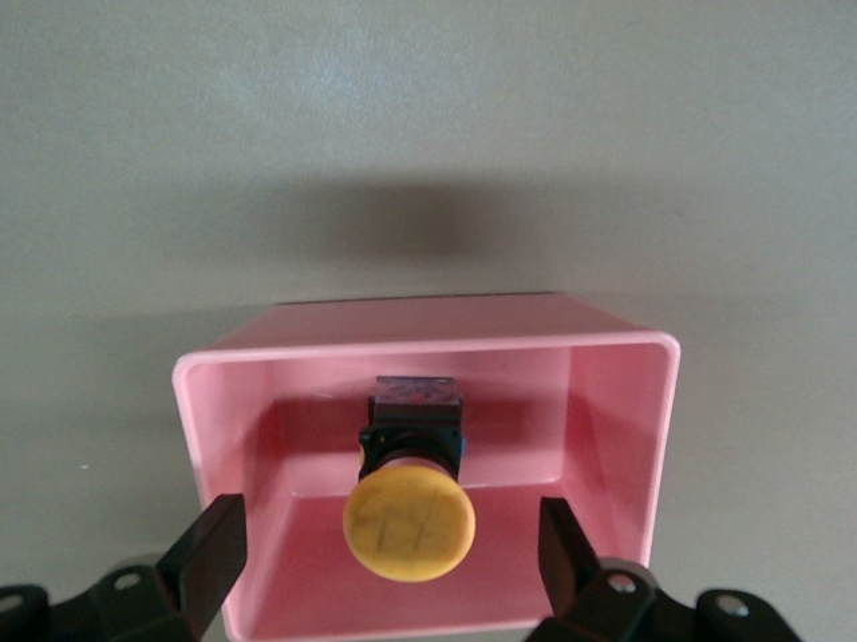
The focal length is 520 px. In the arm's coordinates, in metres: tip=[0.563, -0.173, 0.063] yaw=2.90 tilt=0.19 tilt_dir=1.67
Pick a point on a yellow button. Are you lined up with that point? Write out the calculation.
Yellow button: at (409, 526)
Going straight down, the gripper lands at: (397, 511)
Gap right in the picture ≈ 0.002 m
Gap up in the picture ≈ 0.007 m, ignoring height (the point only appears below the landing spot because of the viewpoint)
Picture right, in the arm's axes = (cos(yaw), sin(yaw)) = (cos(2.90), sin(2.90)) = (-0.971, 0.239)
Picture up, in the arm's axes = (-sin(yaw), cos(yaw)) = (-0.239, -0.971)
Move = gap right * picture right + gap up * picture up = 0.002 * (-0.971, 0.239) + 0.007 * (-0.239, -0.971) = (-0.004, -0.006) m
New position = tip + move = (0.563, -0.173) + (-0.004, -0.006) = (0.559, -0.179) m
Distance to move = sqrt((-0.004)^2 + (-0.006)^2) = 0.007 m
Lined up (within 0.02 m)? 0.007 < 0.02, so yes
